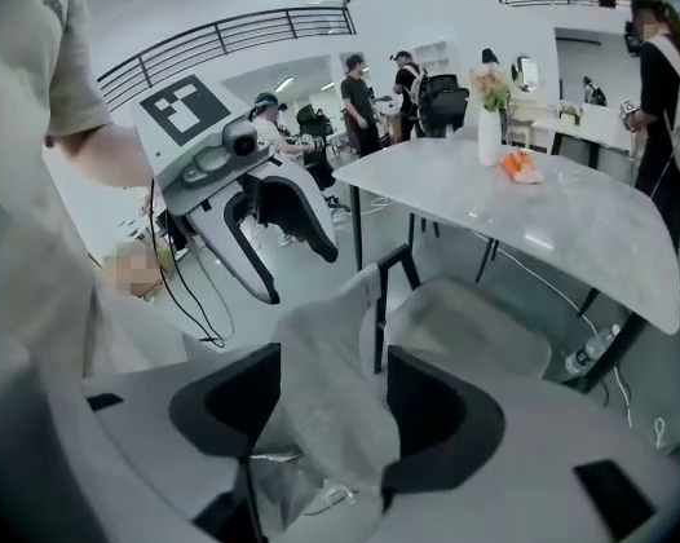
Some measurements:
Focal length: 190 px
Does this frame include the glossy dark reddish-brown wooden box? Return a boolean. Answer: False
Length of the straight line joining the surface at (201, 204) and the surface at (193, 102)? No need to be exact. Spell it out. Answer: Nine centimetres.
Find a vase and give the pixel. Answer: (489, 131)
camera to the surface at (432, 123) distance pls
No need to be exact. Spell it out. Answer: One hundred sixty-one centimetres.
